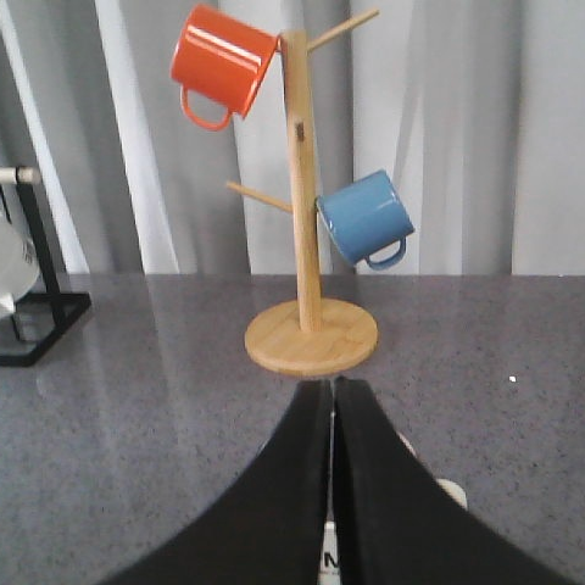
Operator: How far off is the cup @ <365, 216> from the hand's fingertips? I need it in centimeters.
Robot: 41
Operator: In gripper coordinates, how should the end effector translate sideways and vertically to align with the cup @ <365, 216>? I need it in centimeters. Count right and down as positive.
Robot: [3, 6]
